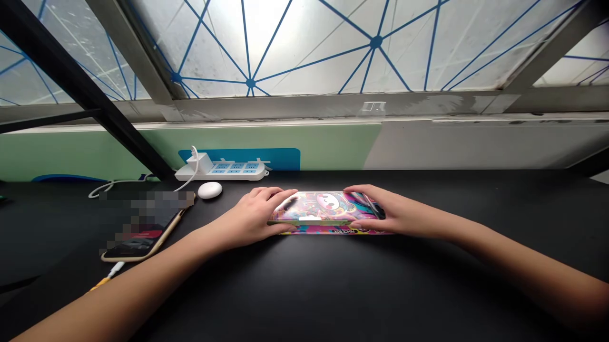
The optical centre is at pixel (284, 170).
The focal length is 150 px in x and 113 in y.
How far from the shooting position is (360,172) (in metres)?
0.435

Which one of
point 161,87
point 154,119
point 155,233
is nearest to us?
point 155,233

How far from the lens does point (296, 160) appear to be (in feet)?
1.406

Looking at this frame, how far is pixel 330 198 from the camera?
0.950ft

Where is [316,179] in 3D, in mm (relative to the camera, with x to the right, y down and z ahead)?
(90, 35, 418)

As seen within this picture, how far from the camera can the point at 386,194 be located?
0.253m

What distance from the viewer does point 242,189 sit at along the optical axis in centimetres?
37.7

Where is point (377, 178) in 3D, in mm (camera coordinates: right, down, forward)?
(259, 32, 420)

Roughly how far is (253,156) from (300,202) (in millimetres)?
234

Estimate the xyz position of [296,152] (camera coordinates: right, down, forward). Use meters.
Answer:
(0.033, -0.064, 0.410)

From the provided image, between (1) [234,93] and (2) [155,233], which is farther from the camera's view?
(1) [234,93]

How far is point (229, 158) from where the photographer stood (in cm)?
44.2

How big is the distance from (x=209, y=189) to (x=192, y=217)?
8.0 cm

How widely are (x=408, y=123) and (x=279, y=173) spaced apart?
359 millimetres

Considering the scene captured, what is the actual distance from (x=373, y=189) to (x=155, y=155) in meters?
0.537

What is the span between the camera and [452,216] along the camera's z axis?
7.91 inches

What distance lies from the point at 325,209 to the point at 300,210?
45mm

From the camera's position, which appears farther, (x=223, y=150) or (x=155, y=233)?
(x=223, y=150)

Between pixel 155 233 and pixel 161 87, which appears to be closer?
pixel 155 233

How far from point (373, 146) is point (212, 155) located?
44.2 cm

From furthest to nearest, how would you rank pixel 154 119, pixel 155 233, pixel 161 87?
pixel 154 119, pixel 161 87, pixel 155 233

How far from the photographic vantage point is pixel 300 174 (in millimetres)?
455

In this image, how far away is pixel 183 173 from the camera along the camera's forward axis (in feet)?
1.304
